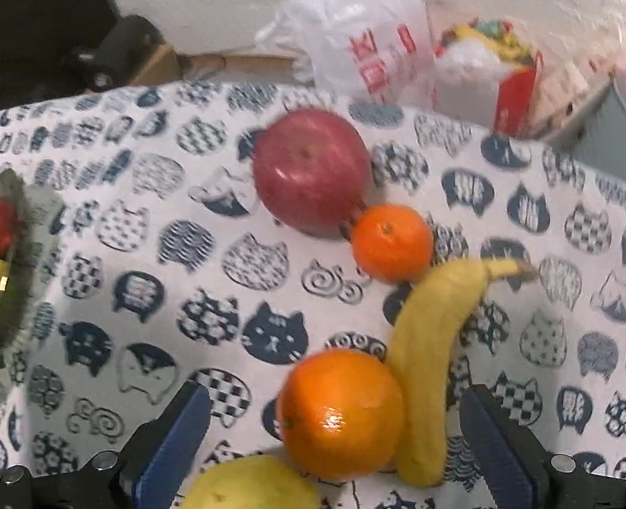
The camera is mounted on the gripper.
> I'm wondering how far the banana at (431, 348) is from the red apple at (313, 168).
roughly 11.4 centimetres
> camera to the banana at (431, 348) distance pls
roughly 17.9 centimetres
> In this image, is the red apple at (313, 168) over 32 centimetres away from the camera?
no
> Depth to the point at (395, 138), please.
roughly 24.5 centimetres
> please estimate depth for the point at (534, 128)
roughly 59.9 centimetres
